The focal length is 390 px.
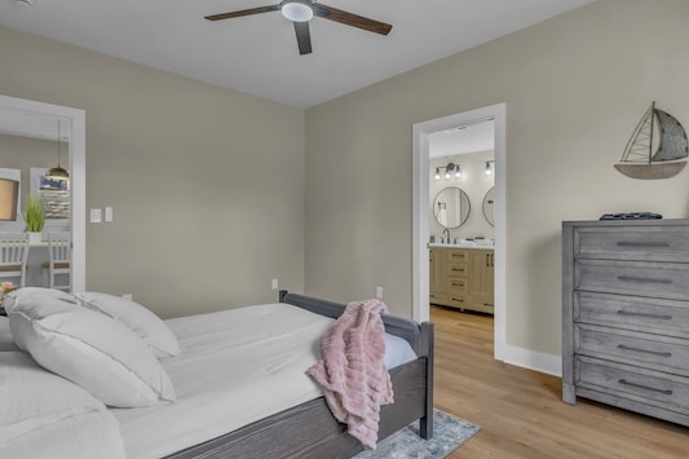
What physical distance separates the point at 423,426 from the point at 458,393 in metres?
0.69

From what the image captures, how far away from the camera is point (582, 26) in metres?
2.73

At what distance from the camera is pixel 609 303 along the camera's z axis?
218 cm

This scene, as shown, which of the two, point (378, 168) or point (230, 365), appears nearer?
point (230, 365)

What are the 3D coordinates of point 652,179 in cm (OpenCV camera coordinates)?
(197, -32, 238)

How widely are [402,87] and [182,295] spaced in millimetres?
3104

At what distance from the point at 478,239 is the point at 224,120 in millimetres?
4082

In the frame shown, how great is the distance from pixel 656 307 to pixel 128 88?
447cm

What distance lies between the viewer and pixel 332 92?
4.50m

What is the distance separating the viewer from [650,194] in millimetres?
2379

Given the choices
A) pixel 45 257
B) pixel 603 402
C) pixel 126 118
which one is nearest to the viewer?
pixel 603 402

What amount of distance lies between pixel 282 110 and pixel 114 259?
100 inches

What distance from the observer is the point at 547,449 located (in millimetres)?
1836

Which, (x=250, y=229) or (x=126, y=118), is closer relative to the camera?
(x=126, y=118)

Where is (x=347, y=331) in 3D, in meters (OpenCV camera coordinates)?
(0.02, 0.48, 1.80)

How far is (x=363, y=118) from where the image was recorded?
436cm

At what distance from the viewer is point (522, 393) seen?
2486mm

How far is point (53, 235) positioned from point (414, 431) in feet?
18.9

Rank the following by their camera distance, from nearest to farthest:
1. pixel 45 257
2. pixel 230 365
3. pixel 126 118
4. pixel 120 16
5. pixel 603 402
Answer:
pixel 230 365
pixel 603 402
pixel 120 16
pixel 126 118
pixel 45 257

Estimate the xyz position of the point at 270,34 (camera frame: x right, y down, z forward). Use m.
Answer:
(-0.59, -1.58, 3.24)

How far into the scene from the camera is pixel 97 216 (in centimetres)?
358

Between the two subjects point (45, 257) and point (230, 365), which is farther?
point (45, 257)

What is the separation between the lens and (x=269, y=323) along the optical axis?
2.21 meters
